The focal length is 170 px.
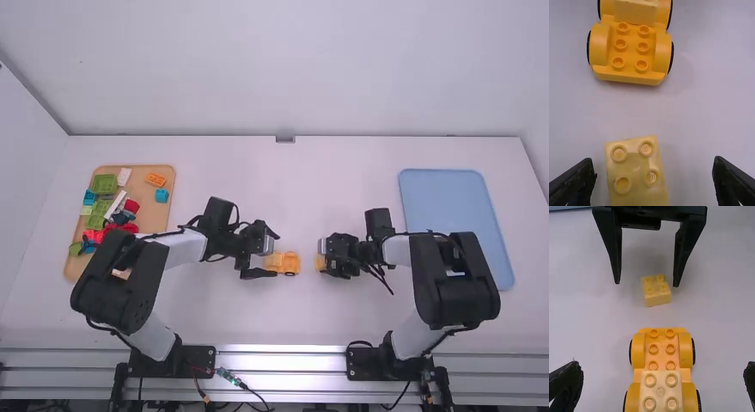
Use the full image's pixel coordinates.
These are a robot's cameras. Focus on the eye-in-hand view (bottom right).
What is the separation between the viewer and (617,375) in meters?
0.170

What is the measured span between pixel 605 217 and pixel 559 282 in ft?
0.461

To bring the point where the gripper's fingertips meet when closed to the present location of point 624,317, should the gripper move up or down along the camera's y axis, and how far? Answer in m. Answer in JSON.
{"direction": "up", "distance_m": 0.024}

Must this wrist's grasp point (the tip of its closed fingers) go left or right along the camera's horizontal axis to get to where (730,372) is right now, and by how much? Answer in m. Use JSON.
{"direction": "right", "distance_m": 0.072}

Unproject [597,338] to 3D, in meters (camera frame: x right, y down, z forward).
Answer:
(-0.063, 0.034, 0.196)

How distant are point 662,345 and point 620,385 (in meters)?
0.058

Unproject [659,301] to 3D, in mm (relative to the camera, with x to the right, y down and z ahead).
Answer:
(10, -10, 209)

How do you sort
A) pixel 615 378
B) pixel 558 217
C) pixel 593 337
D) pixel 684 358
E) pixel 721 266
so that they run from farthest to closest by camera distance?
1. pixel 558 217
2. pixel 721 266
3. pixel 593 337
4. pixel 615 378
5. pixel 684 358

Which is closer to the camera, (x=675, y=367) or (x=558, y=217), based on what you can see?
(x=675, y=367)

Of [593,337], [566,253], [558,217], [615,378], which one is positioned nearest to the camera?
[615,378]

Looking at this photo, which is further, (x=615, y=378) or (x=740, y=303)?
(x=740, y=303)

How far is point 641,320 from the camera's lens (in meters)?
0.204

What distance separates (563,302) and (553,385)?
0.594 feet

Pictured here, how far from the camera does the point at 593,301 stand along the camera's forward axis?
0.749ft

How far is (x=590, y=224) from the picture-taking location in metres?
0.342

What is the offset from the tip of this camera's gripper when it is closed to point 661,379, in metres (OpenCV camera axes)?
(0.002, 0.019, 0.033)

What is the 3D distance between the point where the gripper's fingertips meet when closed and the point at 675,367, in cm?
5.9

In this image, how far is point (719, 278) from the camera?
23.2 centimetres

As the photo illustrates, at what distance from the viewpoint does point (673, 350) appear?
0.154m

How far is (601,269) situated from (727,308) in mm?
190

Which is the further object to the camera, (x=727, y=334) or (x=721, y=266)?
(x=721, y=266)

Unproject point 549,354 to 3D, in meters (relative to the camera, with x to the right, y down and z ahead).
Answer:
(-0.114, 0.050, 0.191)

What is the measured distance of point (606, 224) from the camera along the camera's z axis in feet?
0.537

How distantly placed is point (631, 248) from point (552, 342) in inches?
7.23

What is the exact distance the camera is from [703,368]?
16.6cm

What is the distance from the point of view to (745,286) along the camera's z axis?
0.722ft

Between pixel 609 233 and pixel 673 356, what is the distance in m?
0.135
